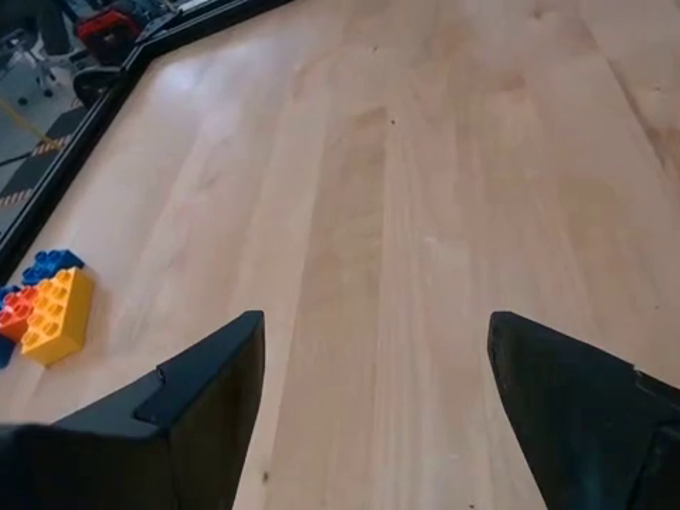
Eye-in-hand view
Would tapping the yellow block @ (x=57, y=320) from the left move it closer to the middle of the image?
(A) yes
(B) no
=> (A)
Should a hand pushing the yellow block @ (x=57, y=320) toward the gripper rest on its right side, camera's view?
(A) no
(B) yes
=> (A)
